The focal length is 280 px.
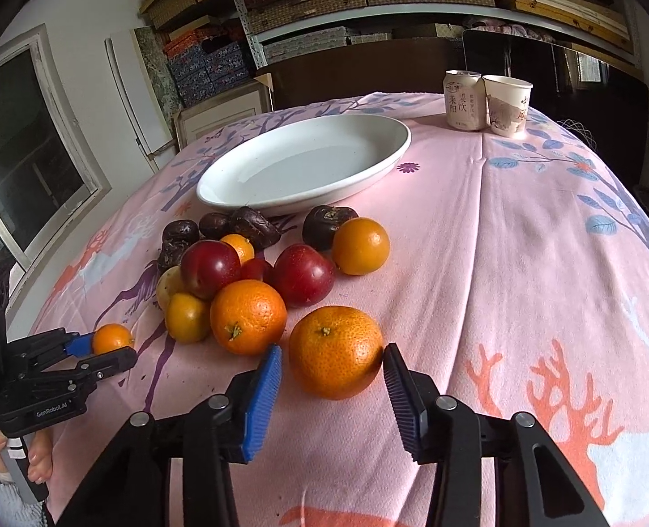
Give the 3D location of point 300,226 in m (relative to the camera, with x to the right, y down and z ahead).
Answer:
(-0.021, -0.033, 0.243)

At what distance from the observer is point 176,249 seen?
0.234 m

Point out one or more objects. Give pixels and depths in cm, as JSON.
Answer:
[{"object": "tangerine", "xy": [336, 352], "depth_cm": 10.9}, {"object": "pink deer-print cloth", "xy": [533, 244], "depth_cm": 16.0}]

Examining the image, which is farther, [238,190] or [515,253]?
[238,190]

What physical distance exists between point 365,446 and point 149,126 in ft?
5.606

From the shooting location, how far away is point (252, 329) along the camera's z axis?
140 millimetres

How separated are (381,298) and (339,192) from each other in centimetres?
9.6

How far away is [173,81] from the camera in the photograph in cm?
121.7

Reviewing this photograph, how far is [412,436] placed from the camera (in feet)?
0.213

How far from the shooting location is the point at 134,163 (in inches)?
45.73

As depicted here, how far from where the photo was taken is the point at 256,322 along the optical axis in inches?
5.54

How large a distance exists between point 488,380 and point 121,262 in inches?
16.30

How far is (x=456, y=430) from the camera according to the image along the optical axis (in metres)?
0.057

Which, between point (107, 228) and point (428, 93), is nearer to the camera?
point (107, 228)

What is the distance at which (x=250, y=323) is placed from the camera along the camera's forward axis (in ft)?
0.458

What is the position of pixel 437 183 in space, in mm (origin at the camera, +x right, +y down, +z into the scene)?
(109, -80, 245)

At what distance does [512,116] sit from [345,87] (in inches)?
37.79

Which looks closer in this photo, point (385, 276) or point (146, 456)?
point (146, 456)
